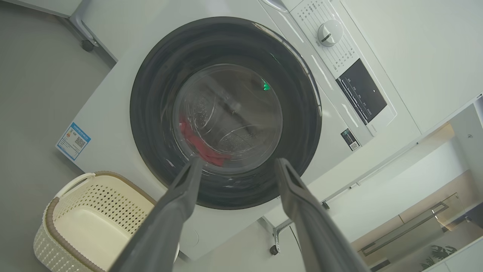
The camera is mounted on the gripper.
A vertical line starts at the photo's centre and slides sideways. To reach a side edge without ever crossing the basket at (98, 210), which way should it slide, left or right?
Answer:
right
Is the right half of the image free of the basket at (98, 210)?
Answer:
yes
